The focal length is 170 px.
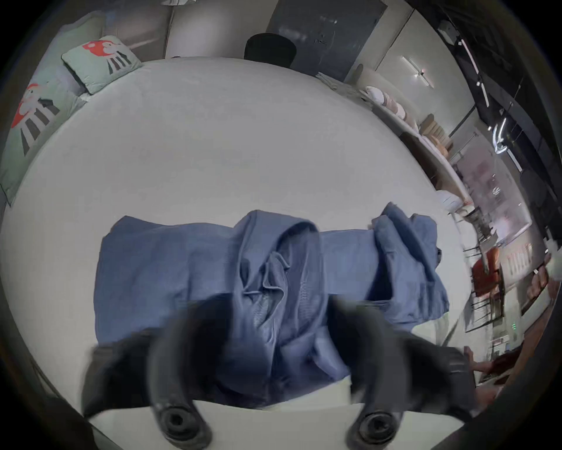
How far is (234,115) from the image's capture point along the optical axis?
0.251m

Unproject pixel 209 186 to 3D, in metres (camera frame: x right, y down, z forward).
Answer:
(-0.077, -0.040, 0.164)

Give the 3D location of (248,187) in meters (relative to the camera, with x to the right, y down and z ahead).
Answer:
(-0.036, -0.041, 0.179)

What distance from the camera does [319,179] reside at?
22.7 centimetres

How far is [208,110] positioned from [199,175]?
0.575 feet

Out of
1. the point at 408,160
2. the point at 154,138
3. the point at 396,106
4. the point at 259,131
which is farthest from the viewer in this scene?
the point at 396,106

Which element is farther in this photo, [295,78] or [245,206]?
[295,78]

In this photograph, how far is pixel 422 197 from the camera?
38.3 cm

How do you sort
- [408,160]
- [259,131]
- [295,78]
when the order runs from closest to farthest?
[259,131], [408,160], [295,78]

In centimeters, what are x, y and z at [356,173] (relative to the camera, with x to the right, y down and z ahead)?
(13.8, -9.3, 27.6)

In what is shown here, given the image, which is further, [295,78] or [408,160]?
[295,78]

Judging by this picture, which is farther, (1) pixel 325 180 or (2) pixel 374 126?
(2) pixel 374 126

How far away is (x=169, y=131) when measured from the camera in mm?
188

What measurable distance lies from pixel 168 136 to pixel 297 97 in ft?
1.327

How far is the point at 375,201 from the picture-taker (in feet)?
0.836

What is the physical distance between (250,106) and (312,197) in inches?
9.79

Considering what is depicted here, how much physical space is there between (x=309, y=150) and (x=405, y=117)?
3.268 metres

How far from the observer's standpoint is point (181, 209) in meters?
0.142

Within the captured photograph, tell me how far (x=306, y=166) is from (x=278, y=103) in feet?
0.777

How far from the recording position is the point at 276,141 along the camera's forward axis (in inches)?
9.55

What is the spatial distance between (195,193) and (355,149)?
0.339 metres

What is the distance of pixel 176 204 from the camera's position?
0.142 metres

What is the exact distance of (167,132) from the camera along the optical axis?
0.185 metres
